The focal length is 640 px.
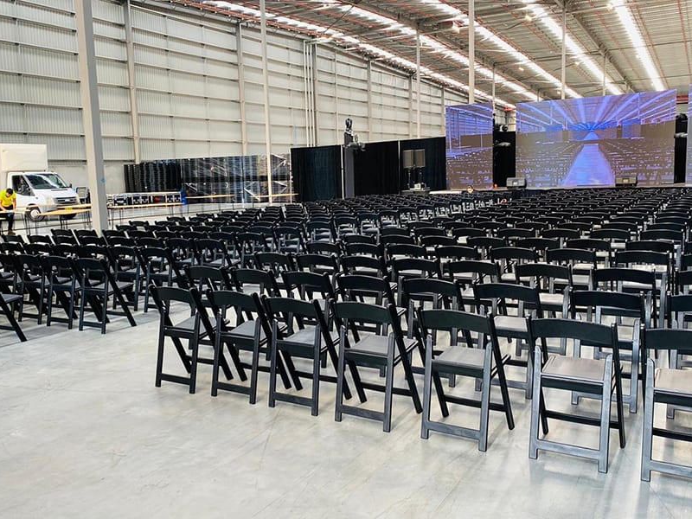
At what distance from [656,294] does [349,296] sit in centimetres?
272

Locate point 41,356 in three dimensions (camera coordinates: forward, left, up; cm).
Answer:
(532, 262, -83)

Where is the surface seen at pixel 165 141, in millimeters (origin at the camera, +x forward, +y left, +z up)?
(26583, 7651, 5009)

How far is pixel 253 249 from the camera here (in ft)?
31.7

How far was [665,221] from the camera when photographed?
864 centimetres

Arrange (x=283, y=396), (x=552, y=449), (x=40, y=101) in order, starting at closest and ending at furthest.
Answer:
(x=552, y=449) → (x=283, y=396) → (x=40, y=101)

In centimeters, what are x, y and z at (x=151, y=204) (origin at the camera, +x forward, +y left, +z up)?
(2152, 668, 189)

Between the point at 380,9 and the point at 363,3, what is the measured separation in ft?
3.47

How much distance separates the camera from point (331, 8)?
25.6m

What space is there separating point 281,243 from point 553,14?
20.8 m

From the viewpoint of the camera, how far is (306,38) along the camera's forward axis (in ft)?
102

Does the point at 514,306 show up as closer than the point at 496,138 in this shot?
Yes

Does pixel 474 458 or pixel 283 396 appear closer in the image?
pixel 474 458

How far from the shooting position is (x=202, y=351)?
17.5ft

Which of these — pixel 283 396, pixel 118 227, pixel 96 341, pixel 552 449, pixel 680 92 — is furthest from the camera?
pixel 680 92

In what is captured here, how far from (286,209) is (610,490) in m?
10.8

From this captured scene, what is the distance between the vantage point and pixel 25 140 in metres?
21.9

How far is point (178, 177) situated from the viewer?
24157mm

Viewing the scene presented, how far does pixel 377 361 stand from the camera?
3770mm

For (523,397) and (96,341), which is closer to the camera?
(523,397)

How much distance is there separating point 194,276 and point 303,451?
261 centimetres

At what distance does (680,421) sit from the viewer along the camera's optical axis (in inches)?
146

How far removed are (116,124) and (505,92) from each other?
30878mm
